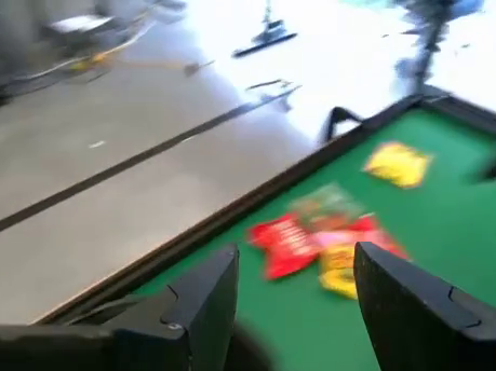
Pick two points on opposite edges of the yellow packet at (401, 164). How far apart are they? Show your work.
Real span ≈ 7.9 cm
Edge pixels: (373, 152), (424, 175)
Apparent span = sqrt((424 - 373)^2 + (175 - 152)^2) = 56 px
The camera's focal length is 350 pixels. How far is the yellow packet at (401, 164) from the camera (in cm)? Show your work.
Distance from the camera = focal length * real span / apparent span = 350 * 7.9 / 56 = 49.4 cm
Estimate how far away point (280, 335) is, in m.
0.343
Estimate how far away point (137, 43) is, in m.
2.975
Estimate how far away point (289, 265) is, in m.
0.386
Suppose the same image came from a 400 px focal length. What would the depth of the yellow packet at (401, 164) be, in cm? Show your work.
Distance from the camera = focal length * real span / apparent span = 400 * 7.9 / 56 = 56.4 cm
